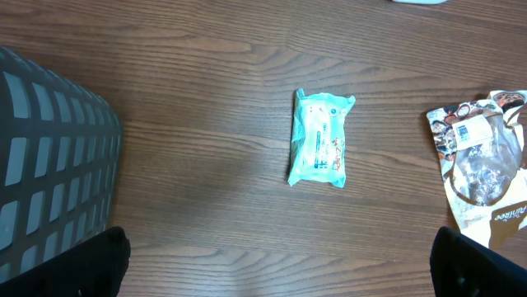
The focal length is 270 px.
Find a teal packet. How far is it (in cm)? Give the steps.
Pixel: (323, 108)
Endpoints: (315, 180), (326, 93)
Size in the image = sqrt((326 - 315)^2 + (180 - 93)^2) = 88 px
Real size: about 11.6 cm
Distance from the camera = focal length * real size / size in the image = 270 * 11.6 / 88 = 35.6 cm
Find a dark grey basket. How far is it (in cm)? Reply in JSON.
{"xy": [61, 132], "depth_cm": 18.0}
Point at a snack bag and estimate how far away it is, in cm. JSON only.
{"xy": [476, 128], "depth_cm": 37.0}
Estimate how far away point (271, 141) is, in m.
0.371
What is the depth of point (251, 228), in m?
0.377
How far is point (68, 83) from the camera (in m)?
0.216
